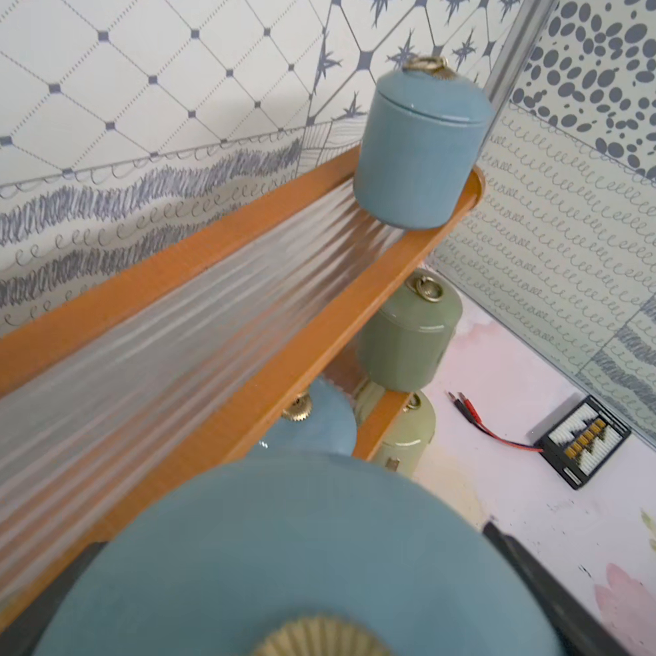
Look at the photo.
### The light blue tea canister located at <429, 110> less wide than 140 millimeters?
yes

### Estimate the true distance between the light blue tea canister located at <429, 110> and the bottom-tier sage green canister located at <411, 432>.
From the light blue tea canister located at <429, 110> to the bottom-tier sage green canister located at <411, 432> it is 273 millimeters.

